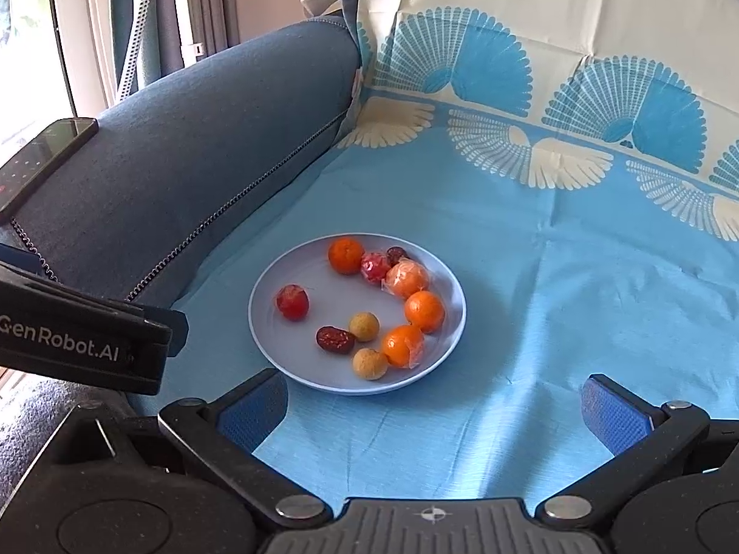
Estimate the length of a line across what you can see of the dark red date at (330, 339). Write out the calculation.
True span ≈ 3.5 cm
Endpoints: (316, 335), (354, 346)
Span in pixels = sqrt((354 - 316)^2 + (346 - 335)^2) = 40 px
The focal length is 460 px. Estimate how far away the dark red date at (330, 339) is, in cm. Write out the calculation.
Distance = focal length * true span / span in pixels = 460 * 3.5 / 40 = 40.2 cm
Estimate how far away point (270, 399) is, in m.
0.117
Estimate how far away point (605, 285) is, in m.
0.479
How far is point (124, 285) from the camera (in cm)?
34.0
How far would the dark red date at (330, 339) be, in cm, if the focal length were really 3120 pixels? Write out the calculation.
Distance = focal length * true span / span in pixels = 3120 * 3.5 / 40 = 273.0 cm
